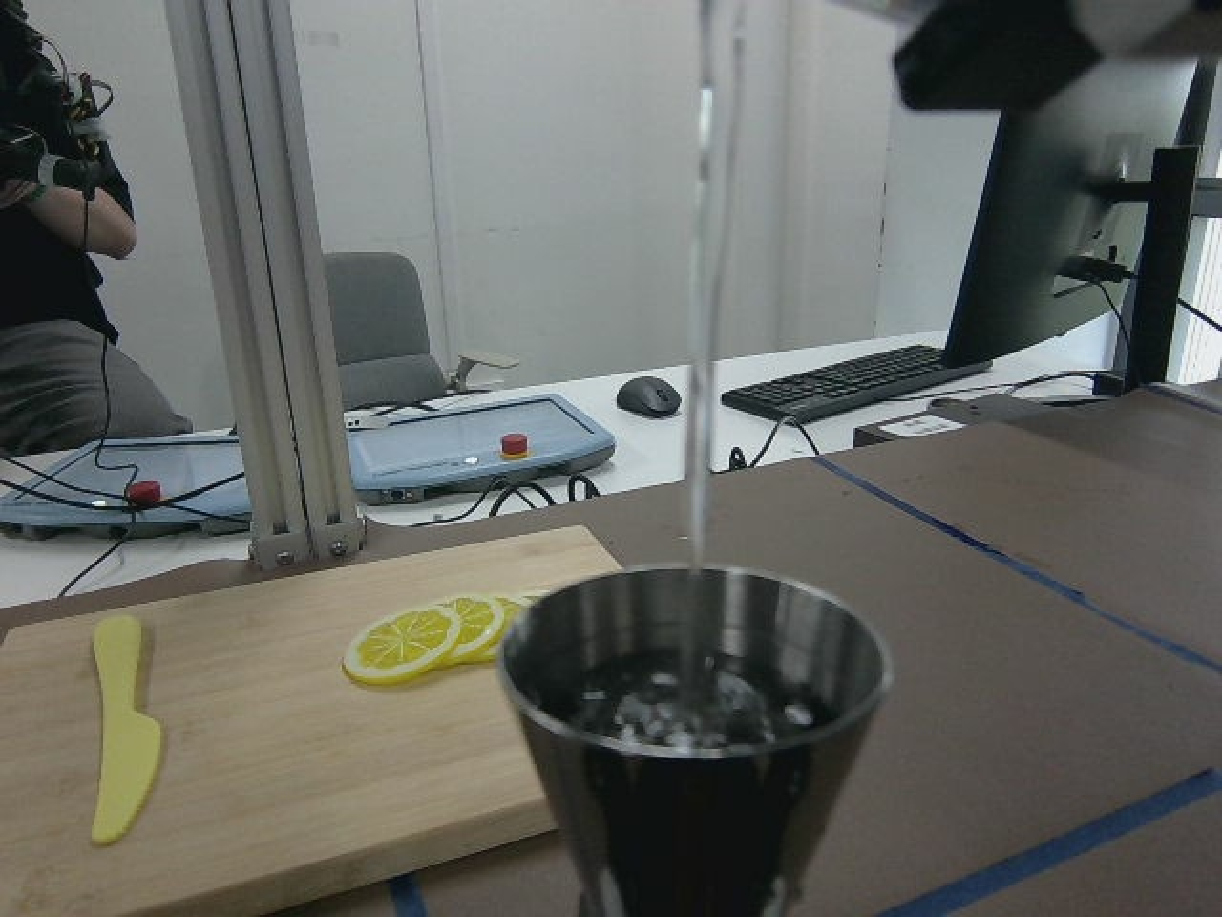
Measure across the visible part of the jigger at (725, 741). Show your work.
Real size ≈ 3.7 cm
Endpoints: (527, 741), (860, 741)
Size in pixels = 860 - 527 = 333 px
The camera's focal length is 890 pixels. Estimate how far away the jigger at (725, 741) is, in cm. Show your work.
Distance = focal length × real size / size in pixels = 890 × 3.7 / 333 = 9.9 cm
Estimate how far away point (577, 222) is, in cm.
262.0
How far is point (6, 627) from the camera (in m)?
0.504
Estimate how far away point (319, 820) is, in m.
0.334
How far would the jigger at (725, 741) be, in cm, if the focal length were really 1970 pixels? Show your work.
Distance = focal length × real size / size in pixels = 1970 × 3.7 / 333 = 21.9 cm
